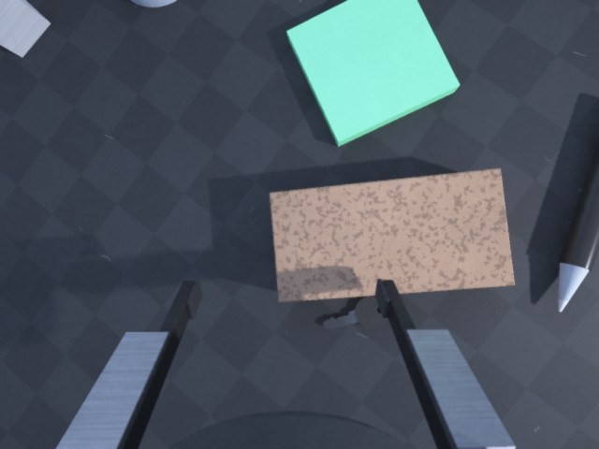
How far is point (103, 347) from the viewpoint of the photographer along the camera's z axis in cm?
21.4

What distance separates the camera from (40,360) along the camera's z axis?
0.218m

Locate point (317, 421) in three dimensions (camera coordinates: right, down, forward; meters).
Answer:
(0.004, 0.038, 0.064)

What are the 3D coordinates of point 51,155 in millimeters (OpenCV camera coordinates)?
(-167, -46, 223)

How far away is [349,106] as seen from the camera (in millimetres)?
194

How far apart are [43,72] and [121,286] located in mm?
156

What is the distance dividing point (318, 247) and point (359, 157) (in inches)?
2.56

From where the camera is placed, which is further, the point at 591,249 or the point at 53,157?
the point at 53,157

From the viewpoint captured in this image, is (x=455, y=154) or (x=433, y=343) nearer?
(x=433, y=343)

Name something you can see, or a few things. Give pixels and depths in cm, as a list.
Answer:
- key (359, 314): 19.4 cm
- tile (371, 64): 19.3 cm
- marker (580, 237): 17.5 cm
- box (392, 236): 17.0 cm

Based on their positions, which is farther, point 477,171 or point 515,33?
point 515,33

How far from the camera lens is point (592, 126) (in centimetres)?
18.8

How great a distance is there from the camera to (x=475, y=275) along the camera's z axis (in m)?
0.165

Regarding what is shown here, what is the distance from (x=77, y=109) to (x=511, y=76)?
27.4cm

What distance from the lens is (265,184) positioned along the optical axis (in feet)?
0.678

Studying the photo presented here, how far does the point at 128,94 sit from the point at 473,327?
0.847 ft

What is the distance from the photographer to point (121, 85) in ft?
0.720

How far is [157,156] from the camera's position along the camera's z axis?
215mm
